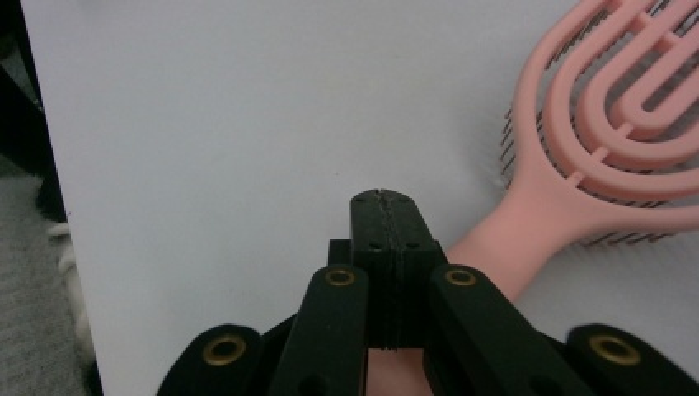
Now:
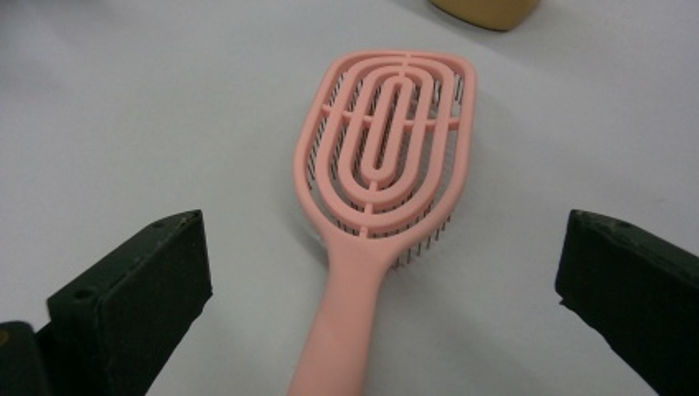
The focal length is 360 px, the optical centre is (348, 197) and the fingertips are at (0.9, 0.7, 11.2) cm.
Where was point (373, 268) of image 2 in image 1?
[562, 226]
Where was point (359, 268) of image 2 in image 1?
[543, 217]
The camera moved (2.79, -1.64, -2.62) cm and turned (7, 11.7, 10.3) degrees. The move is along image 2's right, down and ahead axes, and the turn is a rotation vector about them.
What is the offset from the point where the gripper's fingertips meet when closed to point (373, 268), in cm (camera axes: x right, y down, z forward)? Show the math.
In image 1: (562, 226)
Lens distortion: small
With the camera's turn undone = (562, 226) rotated by (-7, -11.7, -10.3) degrees = (479, 236)
Disparity in x = 479 - 373 = 106 px
Pixels from centre = 479 - 348 = 131 px
Depth = (focal length * move right - pixels from centre * move ahead) / disparity = (360 * 2.79 - 131 * (-2.62)) / 106 = (1004.4 - (-343.22)) / 106 = 1347.62 / 106 = 12.7 cm
Right of the camera = (x - centre x) * depth / focal length = (373 - 348) * 12.7 / 360 = 0.9 cm
Down from the camera = (y - centre y) * depth / focal length = (268 - 197) * 12.7 / 360 = 2.5 cm
Offset = (right, down, depth) - fingertips = (0.9, 2.5, 12.7) - (0.9, 0.7, 11.2) = (0.0, 1.8, 1.5) cm
Between the fingers? no
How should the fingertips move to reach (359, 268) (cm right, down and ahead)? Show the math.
In image 1: (543, 217)
Lens distortion: small
With the camera's turn undone = (543, 217) rotated by (-7, -11.7, -10.3) degrees = (462, 232)
Disparity in x = 462 - 359 = 103 px
Pixels from centre = 462 - 348 = 114 px
Depth = (focal length * move right - pixels from centre * move ahead) / disparity = (360 * 2.79 - 114 * (-2.62)) / 103 = (1004.4 - (-298.68)) / 103 = 1303.08 / 103 = 12.7 cm
Right of the camera = (x - centre x) * depth / focal length = (359 - 348) * 12.7 / 360 = 0.4 cm
Down from the camera = (y - centre y) * depth / focal length = (268 - 197) * 12.7 / 360 = 2.5 cm
Offset = (right, down, depth) - fingertips = (0.4, 2.5, 12.7) - (0.9, 0.7, 11.2) = (-0.5, 1.8, 1.5) cm
Between the fingers? no
